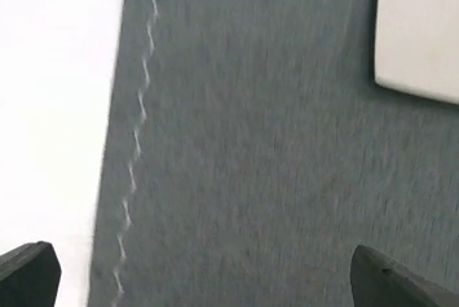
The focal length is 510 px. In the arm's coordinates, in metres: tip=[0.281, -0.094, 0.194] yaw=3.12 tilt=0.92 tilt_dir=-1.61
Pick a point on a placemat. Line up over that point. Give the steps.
Placemat: pixel (259, 156)
Where the gripper would land: (207, 229)
Offset right in the image ≈ 0.034 m
Offset up in the image ≈ 0.049 m
Image right, in the arm's axes = (cos(yaw), sin(yaw)) = (cos(3.12), sin(3.12)) = (-1.000, 0.022)
Image up, in the arm's axes = (-sin(yaw), cos(yaw)) = (-0.022, -1.000)
Move = offset right × image right + offset up × image up = 0.034 × (-1.000, 0.022) + 0.049 × (-0.022, -1.000) = (-0.035, -0.048) m
Target = tip + move = (0.281, -0.094) + (-0.035, -0.048) = (0.246, -0.142) m
Distance to move = √((-0.035)² + (-0.048)²) = 0.059 m
Already lined up (within 0.02 m)? 0.059 ≥ 0.02, so no
